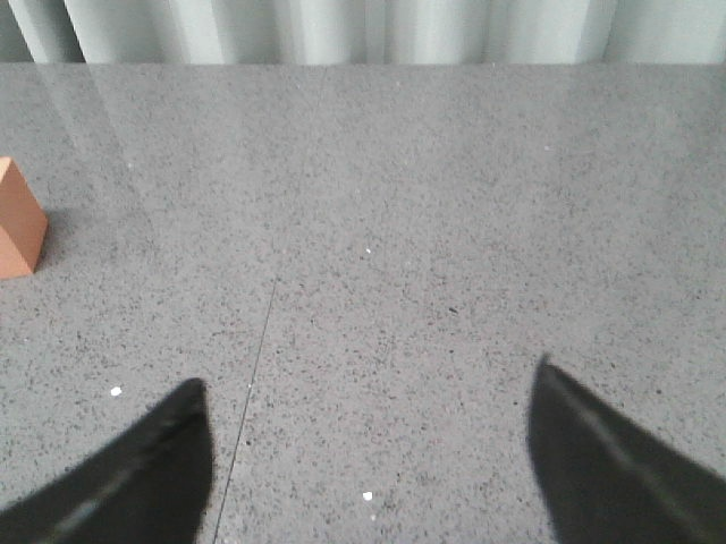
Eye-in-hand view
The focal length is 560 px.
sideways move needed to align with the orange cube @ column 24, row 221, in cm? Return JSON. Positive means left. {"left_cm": 24.5}
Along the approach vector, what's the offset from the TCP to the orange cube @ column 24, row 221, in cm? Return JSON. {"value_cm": 28.7}
